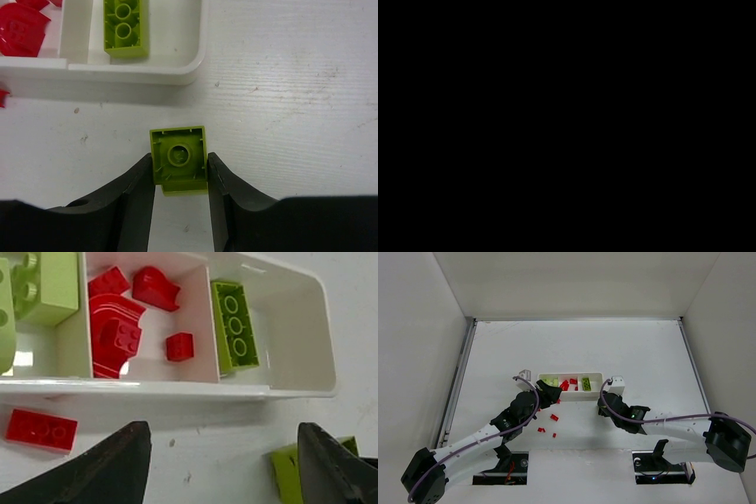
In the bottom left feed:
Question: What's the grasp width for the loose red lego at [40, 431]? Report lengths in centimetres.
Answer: 1.8cm

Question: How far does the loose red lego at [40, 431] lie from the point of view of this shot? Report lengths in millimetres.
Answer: 230mm

